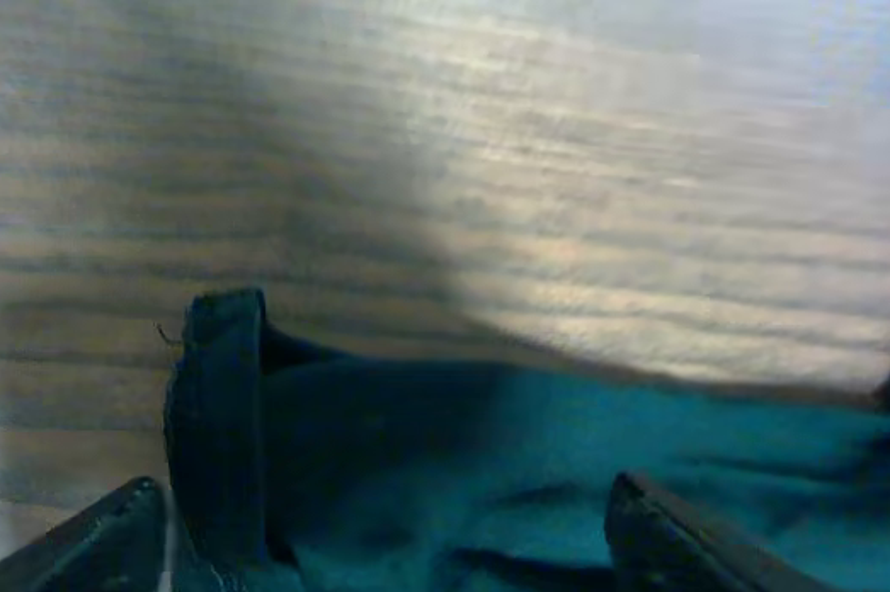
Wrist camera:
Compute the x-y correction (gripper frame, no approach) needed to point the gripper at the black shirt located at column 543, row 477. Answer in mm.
right by 45mm / down by 32mm
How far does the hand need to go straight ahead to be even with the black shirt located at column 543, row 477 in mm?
40mm
